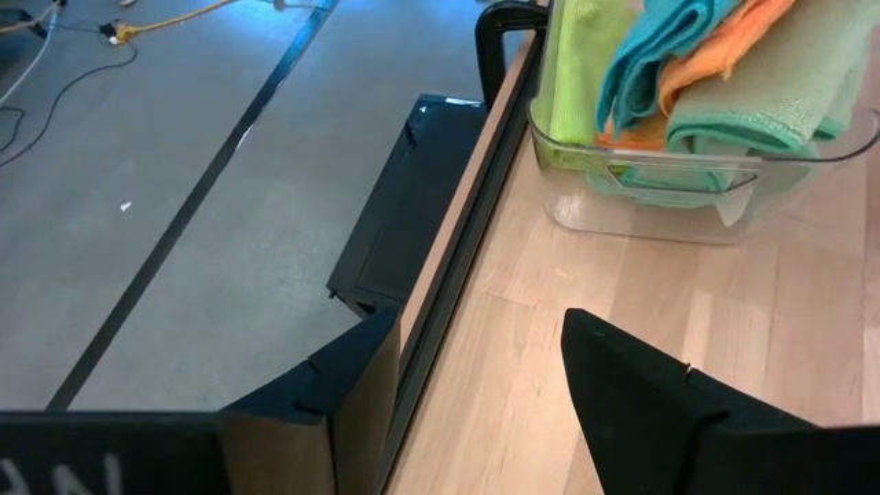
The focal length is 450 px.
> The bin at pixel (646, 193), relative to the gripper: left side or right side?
Right.
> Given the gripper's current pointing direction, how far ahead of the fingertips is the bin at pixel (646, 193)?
Approximately 19.6 cm.
